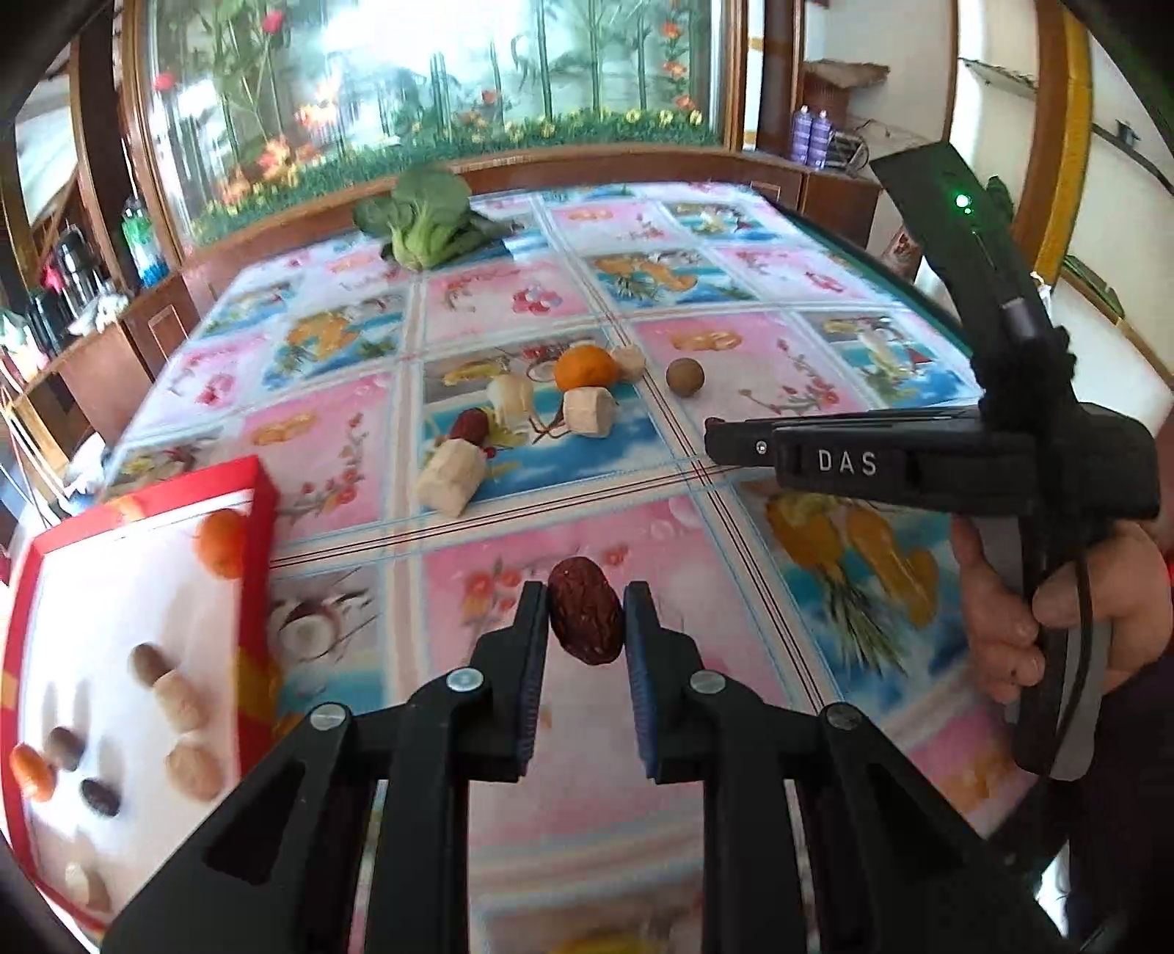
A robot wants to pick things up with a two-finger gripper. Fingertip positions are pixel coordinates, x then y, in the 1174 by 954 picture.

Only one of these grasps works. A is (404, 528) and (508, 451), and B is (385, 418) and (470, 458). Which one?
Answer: A

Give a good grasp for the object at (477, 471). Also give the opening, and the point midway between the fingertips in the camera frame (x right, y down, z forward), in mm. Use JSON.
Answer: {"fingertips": [[412, 460], [515, 515]], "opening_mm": 67, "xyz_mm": [-58, 1, 208]}

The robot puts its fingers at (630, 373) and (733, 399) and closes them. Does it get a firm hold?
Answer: No

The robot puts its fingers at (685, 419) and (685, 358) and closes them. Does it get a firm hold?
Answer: Yes

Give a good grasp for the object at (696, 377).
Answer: [[670, 420], [699, 358]]

